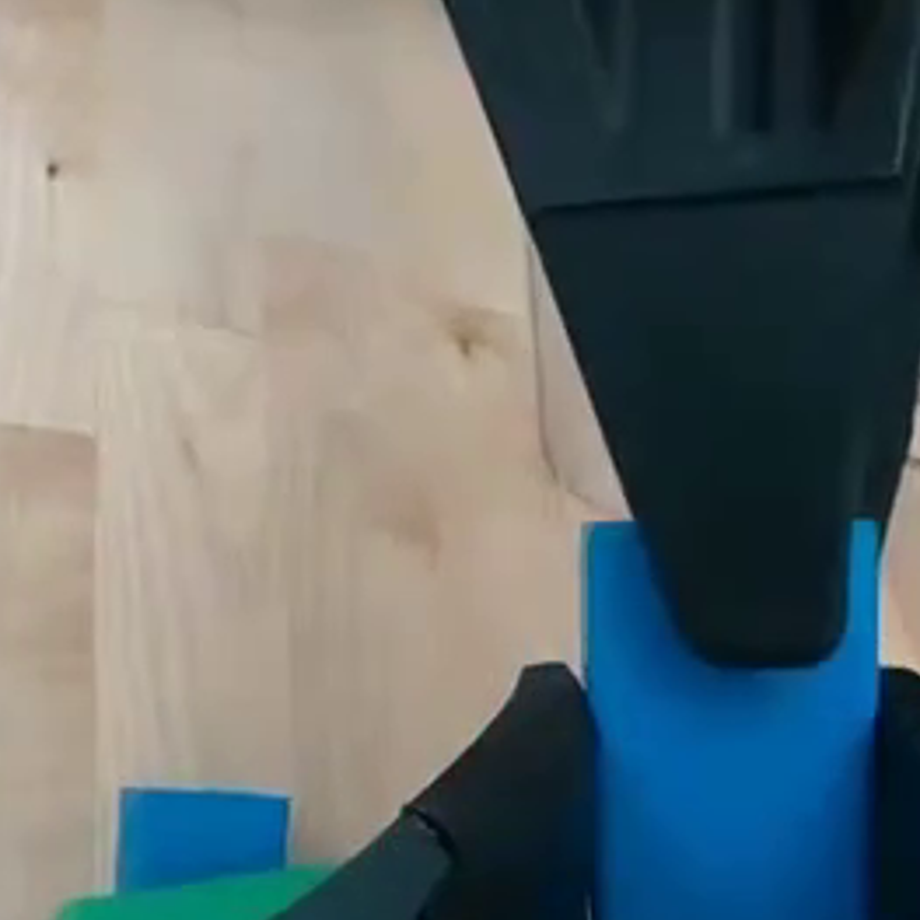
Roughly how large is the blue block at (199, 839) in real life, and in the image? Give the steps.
Real size ≈ 3.1 cm
Endpoints: (120, 839), (285, 839)
Apparent size = 285 − 120 = 165 px
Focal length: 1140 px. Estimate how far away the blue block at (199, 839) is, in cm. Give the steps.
Depth = focal length × real size ÷ apparent size = 1140 × 3.1 ÷ 165 = 21.4 cm
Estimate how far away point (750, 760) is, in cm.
9.4
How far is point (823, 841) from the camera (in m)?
0.093
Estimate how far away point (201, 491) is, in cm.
29.4
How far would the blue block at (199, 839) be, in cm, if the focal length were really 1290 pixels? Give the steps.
Depth = focal length × real size ÷ apparent size = 1290 × 3.1 ÷ 165 = 24.2 cm
